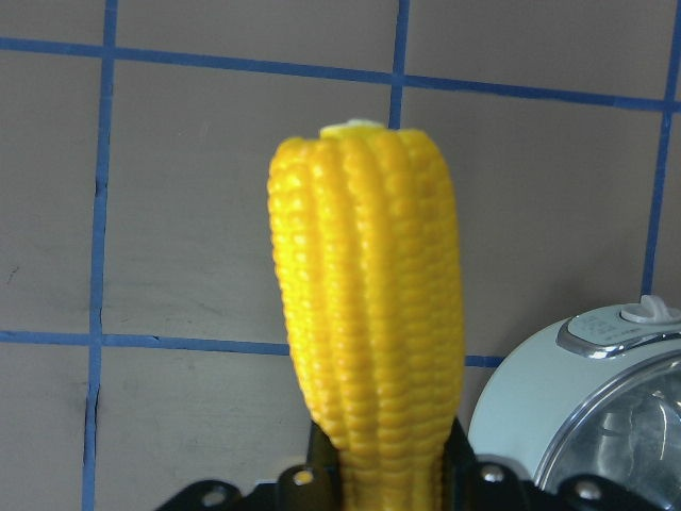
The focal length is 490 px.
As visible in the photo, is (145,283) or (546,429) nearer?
(546,429)

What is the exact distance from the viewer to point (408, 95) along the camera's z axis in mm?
419

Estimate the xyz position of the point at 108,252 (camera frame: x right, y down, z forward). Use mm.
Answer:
(-199, -1, 413)

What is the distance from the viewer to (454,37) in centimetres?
41.8

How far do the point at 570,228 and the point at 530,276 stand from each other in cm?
5.5

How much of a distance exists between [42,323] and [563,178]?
18.30 inches

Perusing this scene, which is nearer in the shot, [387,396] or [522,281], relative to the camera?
[387,396]

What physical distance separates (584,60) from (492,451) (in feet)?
1.10

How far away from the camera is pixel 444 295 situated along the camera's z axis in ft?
0.40

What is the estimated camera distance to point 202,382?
1.396ft

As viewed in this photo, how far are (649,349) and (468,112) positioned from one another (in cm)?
23.1

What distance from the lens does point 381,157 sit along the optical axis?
4.50 inches

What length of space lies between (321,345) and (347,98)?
1.090 ft

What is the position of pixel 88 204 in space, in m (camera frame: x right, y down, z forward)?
(-0.213, -0.041, 0.409)

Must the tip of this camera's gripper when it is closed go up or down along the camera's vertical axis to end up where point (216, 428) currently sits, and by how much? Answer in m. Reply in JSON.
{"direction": "down", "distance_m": 0.093}

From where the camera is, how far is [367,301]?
0.12m

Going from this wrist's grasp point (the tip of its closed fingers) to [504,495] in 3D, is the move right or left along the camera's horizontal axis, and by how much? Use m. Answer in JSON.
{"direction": "right", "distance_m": 0.022}

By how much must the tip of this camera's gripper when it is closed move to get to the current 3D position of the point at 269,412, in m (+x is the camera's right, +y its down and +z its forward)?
(-0.078, 0.080, 0.270)

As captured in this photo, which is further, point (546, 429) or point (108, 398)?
point (108, 398)

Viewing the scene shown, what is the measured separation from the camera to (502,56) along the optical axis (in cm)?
42.2

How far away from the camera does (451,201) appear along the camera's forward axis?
0.406ft

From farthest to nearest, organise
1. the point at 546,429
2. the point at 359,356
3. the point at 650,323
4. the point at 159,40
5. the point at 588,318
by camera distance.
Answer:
1. the point at 159,40
2. the point at 588,318
3. the point at 650,323
4. the point at 546,429
5. the point at 359,356

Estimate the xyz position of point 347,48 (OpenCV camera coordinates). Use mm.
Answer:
(2, -173, 413)

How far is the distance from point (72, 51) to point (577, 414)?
0.46 metres

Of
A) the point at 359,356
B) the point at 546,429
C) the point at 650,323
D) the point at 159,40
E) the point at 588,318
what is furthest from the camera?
the point at 159,40

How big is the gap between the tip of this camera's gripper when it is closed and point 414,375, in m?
0.05

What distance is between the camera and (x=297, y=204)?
4.55 inches
